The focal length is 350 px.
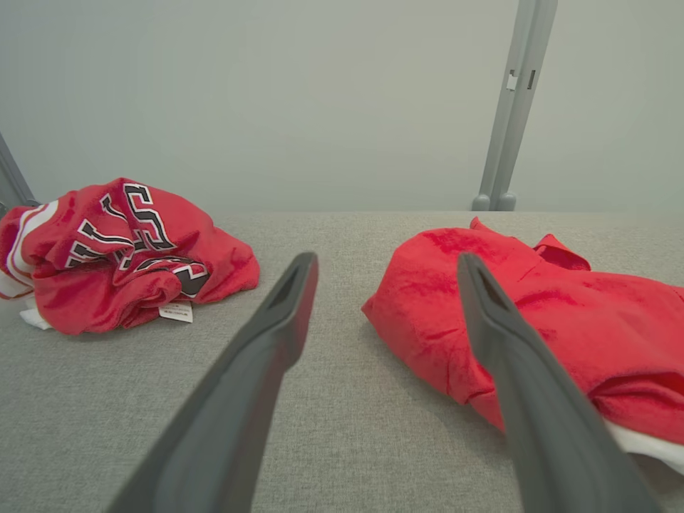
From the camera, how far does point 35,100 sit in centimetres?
60.5

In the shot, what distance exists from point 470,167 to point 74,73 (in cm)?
71.3

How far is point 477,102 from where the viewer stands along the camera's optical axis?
60.3 cm

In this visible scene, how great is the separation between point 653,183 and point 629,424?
0.81m

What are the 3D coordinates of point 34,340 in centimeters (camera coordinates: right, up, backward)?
(-23.7, -6.5, -28.2)

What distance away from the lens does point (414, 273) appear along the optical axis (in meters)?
0.22

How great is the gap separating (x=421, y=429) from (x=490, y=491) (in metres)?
0.05

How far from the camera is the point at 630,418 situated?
0.488 feet

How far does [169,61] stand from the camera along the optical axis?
57.1 centimetres

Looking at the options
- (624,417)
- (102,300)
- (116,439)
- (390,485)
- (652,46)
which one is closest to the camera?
(624,417)

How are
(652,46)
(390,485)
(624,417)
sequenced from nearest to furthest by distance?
(624,417) → (390,485) → (652,46)

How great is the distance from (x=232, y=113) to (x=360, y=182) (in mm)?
264

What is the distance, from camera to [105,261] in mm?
280

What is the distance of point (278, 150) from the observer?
2.172ft

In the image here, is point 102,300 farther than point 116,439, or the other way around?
point 102,300

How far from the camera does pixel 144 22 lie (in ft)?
1.76

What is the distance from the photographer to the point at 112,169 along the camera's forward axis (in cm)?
68.1

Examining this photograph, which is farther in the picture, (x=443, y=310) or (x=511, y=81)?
(x=511, y=81)

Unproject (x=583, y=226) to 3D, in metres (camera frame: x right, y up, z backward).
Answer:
(0.294, 0.036, -0.394)

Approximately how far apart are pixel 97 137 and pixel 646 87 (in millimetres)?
1020

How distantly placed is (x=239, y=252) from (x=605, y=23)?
698 mm

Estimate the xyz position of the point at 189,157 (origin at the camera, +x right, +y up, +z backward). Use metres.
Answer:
(-0.284, 0.185, -0.667)

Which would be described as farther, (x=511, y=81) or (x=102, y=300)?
(x=511, y=81)
